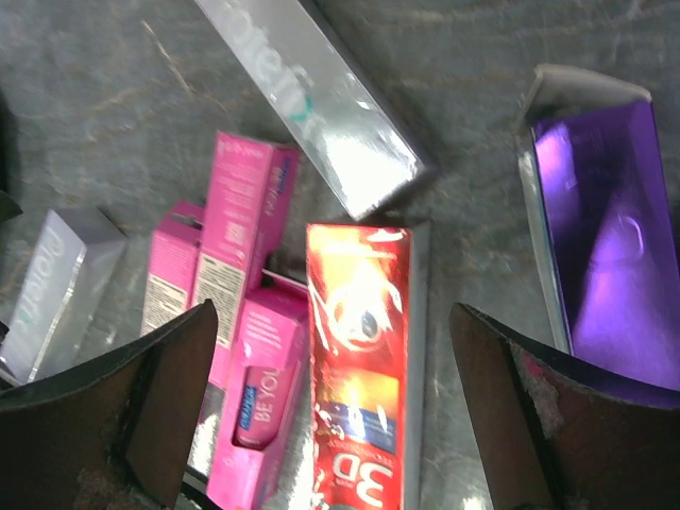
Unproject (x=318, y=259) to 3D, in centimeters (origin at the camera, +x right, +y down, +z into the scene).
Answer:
(-1.0, 0.2, 21.6)

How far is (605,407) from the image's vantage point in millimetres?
64

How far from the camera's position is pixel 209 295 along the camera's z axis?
26.2cm

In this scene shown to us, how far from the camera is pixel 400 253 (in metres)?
0.20

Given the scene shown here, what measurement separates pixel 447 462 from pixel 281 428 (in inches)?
4.29

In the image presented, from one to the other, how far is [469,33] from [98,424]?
223 millimetres

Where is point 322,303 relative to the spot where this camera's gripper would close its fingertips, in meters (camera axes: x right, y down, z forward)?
(-0.006, 0.004, 0.072)

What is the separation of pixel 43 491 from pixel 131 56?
12.30 inches

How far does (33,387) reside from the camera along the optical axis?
0.260 ft

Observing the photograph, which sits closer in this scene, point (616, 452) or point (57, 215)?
point (616, 452)

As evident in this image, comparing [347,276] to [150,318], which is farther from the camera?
[150,318]

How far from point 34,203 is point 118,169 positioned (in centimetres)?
11.6

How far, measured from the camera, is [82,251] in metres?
0.30

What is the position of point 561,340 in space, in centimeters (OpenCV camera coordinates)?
(9.7, 3.7, 17.9)

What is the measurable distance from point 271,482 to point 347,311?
165 mm

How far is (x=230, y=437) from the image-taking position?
0.904ft

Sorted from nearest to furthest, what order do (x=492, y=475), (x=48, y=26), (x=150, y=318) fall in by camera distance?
1. (x=492, y=475)
2. (x=150, y=318)
3. (x=48, y=26)

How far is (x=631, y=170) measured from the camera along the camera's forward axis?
0.15m

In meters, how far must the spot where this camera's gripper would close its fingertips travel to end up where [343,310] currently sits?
0.07

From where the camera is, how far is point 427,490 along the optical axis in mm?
260

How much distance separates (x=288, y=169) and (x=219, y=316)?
101 millimetres

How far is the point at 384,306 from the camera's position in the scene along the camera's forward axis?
0.676 ft

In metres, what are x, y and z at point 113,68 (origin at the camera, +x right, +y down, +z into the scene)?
(-0.168, -0.140, 0.306)

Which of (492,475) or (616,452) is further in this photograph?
(492,475)

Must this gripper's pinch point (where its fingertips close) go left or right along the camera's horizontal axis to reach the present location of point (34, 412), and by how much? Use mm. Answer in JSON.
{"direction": "left", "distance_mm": 43}

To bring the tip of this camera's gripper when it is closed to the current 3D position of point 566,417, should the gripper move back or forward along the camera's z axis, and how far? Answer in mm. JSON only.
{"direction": "back", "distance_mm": 75}

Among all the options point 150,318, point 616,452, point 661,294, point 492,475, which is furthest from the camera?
point 150,318
